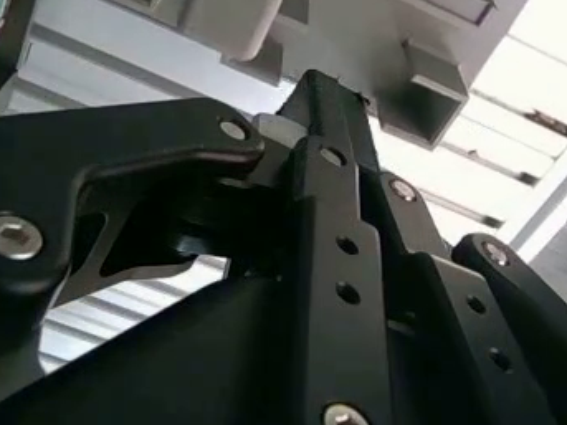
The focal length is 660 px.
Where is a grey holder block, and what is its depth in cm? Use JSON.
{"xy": [420, 111], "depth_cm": 37.3}
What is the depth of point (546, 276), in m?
1.51
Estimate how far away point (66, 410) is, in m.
0.06
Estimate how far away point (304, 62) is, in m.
0.38
